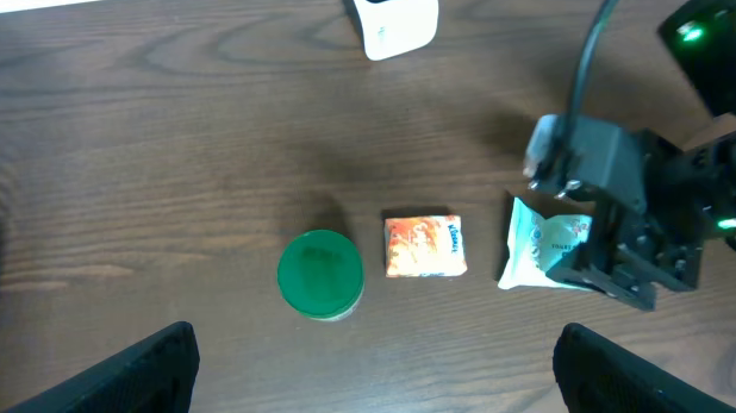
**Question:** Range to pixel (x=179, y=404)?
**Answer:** 9.2 cm

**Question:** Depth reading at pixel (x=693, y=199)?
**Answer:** 22.2 cm

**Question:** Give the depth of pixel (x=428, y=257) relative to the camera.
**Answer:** 34.9 cm

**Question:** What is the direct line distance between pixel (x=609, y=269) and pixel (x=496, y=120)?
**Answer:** 22.3 cm

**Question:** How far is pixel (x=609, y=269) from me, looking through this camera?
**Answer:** 25.3 cm

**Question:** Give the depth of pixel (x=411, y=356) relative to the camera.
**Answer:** 35.0 cm

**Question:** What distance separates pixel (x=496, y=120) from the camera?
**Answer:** 42.8 cm

